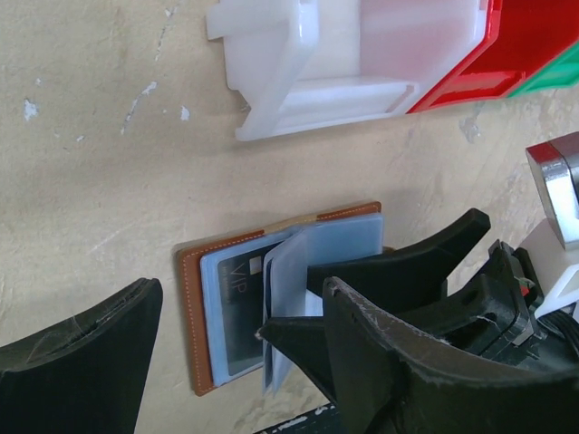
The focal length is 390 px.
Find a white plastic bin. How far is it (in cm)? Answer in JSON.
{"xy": [335, 62], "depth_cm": 24.8}
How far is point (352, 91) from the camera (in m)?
0.20
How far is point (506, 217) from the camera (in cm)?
42.9
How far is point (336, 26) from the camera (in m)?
0.24
